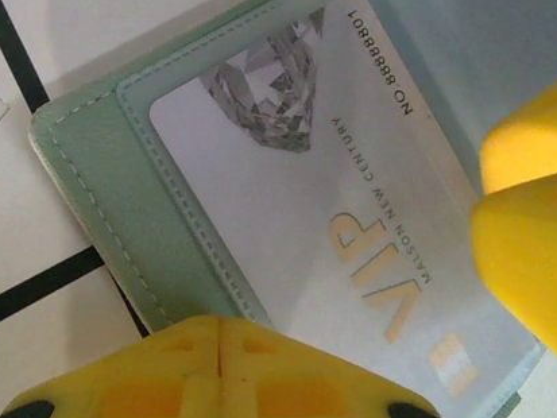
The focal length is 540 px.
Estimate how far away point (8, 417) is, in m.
0.06
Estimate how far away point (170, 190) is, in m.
0.09
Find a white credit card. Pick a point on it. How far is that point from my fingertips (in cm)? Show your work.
Where the fingertips would meet: at (213, 346), depth ≈ 9.4 cm
White credit card: at (308, 143), depth ≈ 10.4 cm
Ahead = object depth - fingertip depth = 10.4 - 9.4 = 1.0 cm
Right of the fingertips ≈ 1.9 cm
Down from the fingertips ≈ -3.6 cm
Total distance = √(ahead² + right² + down²) = √(1.0² + 1.9² + (-3.6)²) = 4.2 cm
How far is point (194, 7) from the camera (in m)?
0.11
